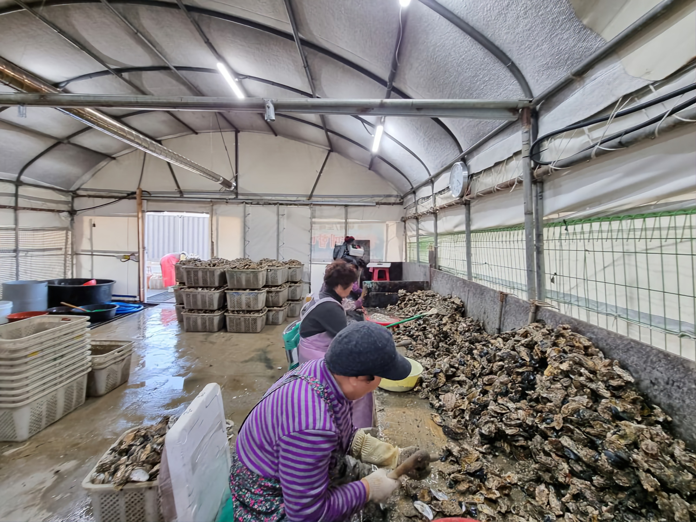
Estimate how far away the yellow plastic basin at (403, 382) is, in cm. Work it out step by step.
Edges: (389, 390), (418, 362)
Physical span ≈ 27.0 cm
Span in the image = √((418 − 389)² + (390 − 362)²) = 40 px
Focal length ≈ 270 px
Distance from the camera = focal length × physical span ÷ span in the image = 270 × 27.0 ÷ 40 = 182.2 cm
